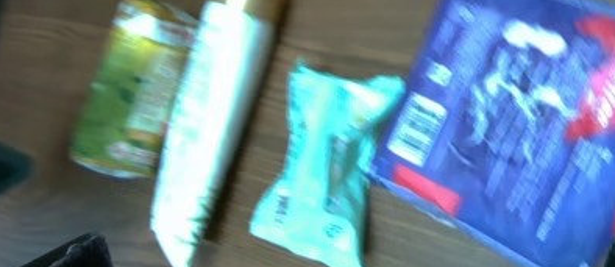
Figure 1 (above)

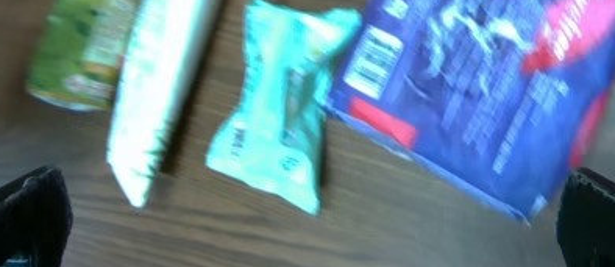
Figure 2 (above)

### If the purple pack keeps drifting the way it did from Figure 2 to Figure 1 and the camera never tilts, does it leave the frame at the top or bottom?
bottom

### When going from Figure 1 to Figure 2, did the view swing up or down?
down

